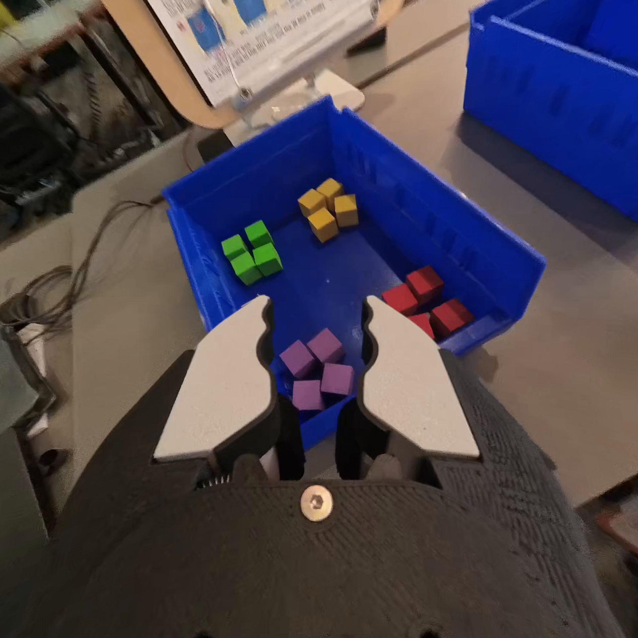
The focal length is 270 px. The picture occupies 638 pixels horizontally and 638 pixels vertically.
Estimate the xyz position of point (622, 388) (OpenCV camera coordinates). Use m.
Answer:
(0.237, 0.055, 0.209)

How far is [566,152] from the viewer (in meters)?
0.28

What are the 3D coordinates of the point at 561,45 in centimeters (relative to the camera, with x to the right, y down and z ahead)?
(21.3, -24.1, 23.5)

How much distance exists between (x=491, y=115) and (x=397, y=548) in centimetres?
46.4

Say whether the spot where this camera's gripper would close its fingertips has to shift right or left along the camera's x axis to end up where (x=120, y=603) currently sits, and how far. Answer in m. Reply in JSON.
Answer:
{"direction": "left", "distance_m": 0.028}

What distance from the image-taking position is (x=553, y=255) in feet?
0.86

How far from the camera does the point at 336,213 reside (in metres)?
0.32

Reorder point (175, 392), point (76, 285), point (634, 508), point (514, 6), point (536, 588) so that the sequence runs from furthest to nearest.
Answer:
point (76, 285) > point (514, 6) > point (634, 508) > point (175, 392) > point (536, 588)

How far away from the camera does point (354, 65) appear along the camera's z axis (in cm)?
49.2

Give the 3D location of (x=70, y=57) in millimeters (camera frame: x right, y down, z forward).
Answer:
(-1397, -1470, 1507)

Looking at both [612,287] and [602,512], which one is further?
[602,512]

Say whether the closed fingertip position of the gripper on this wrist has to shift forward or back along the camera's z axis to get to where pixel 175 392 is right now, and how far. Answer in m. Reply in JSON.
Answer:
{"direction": "back", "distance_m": 0.067}

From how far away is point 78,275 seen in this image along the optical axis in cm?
40.0

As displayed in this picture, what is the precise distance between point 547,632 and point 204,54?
0.46m

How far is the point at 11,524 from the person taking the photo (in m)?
0.29

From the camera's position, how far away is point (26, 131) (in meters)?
1.34

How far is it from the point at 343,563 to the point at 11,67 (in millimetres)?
2469

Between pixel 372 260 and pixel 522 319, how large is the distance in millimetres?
157

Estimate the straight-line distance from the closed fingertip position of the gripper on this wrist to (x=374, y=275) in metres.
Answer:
0.17

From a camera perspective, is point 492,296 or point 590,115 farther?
point 590,115

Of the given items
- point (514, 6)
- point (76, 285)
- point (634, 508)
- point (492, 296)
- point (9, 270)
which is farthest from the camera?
point (9, 270)

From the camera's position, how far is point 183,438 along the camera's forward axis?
6.5 centimetres

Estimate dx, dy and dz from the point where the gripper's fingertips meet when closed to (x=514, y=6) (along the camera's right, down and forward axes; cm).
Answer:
(22.4, -34.7, 16.2)

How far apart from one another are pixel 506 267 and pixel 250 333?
0.604 ft

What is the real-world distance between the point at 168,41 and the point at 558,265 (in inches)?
18.42

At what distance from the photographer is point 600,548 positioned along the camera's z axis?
0.26 metres

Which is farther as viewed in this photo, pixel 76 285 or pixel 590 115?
pixel 76 285
